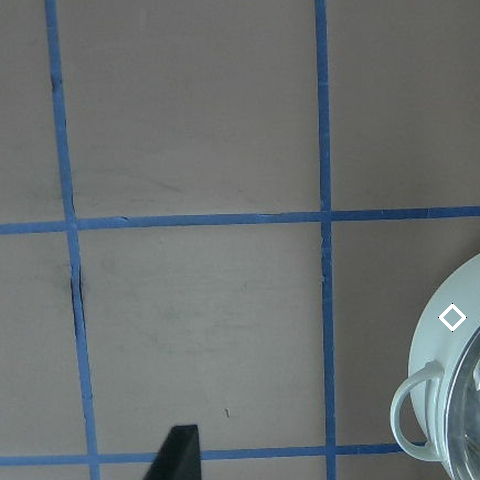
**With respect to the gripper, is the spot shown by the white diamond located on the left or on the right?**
right

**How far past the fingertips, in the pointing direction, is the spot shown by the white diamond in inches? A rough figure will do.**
10

